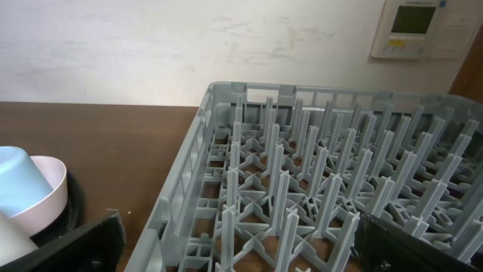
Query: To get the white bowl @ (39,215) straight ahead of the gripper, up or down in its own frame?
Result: Down.
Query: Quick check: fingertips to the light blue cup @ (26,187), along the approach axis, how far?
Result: About 141mm.
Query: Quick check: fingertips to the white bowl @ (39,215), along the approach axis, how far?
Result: About 131mm.
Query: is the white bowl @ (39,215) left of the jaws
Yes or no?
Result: Yes.
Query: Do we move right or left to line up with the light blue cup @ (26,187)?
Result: Left.
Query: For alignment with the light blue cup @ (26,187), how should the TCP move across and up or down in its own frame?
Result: Left 231mm / down 89mm.
